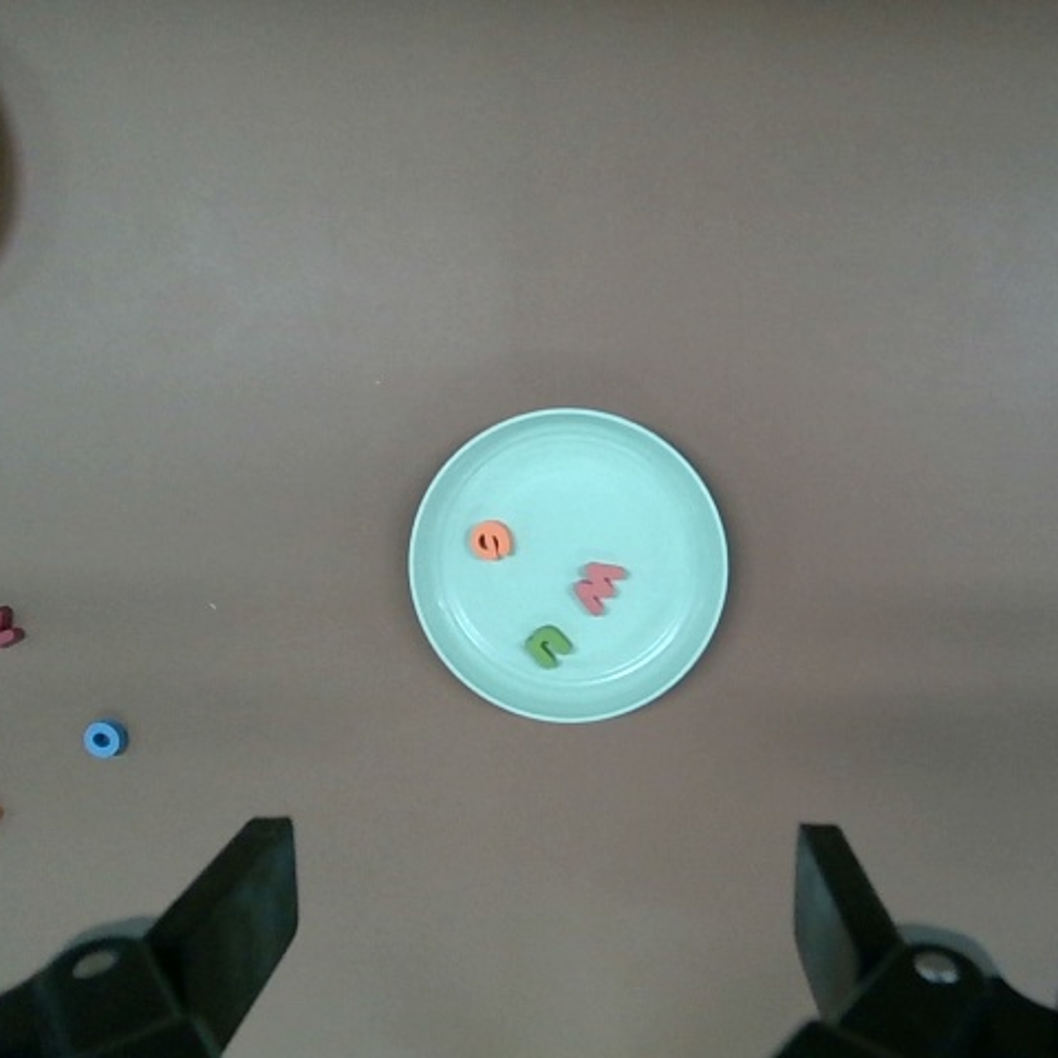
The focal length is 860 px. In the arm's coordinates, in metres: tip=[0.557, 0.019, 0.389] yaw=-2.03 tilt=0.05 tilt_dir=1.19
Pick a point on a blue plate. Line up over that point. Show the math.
Blue plate: pixel (587, 486)
Going straight down, the gripper lands at: (618, 553)
Offset right in the image: about -0.019 m
Offset up in the image: about 0.043 m
Image right, in the arm's axes = (cos(yaw), sin(yaw)) = (cos(-2.03), sin(-2.03)) = (-0.443, -0.896)
Image up, in the arm's axes = (-sin(yaw), cos(yaw)) = (0.896, -0.443)
Move = offset right * image right + offset up * image up = -0.019 * (-0.443, -0.896) + 0.043 * (0.896, -0.443) = (0.047, -0.002) m
New position = tip + move = (0.557, 0.019) + (0.047, -0.002) = (0.604, 0.017) m
Distance to move = sqrt(0.047^2 + (-0.002)^2) = 0.047 m
Lined up to begin with (within 0.02 m)? 0.047 >= 0.02, so no
